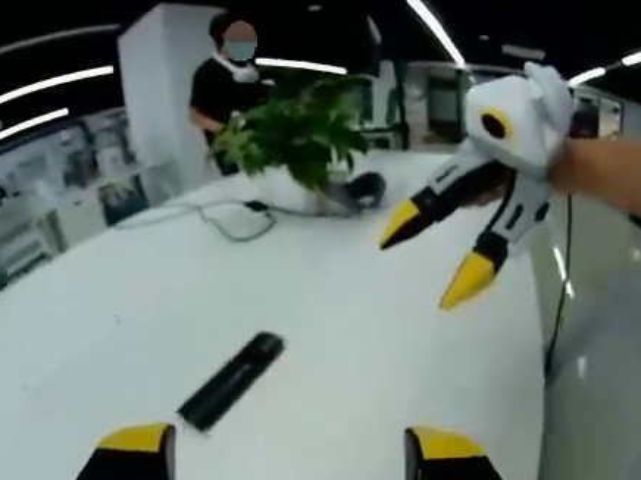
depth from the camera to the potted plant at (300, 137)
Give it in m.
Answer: 0.656 metres.
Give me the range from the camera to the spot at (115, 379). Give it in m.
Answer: 0.311 metres.
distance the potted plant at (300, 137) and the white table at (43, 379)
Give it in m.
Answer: 0.673 metres.
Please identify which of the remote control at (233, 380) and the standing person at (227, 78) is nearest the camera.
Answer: The remote control.
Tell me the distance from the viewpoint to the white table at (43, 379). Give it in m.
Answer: 0.291 metres.
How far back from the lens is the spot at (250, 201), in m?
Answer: 0.864 metres.
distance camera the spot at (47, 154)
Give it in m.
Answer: 2.406 metres.
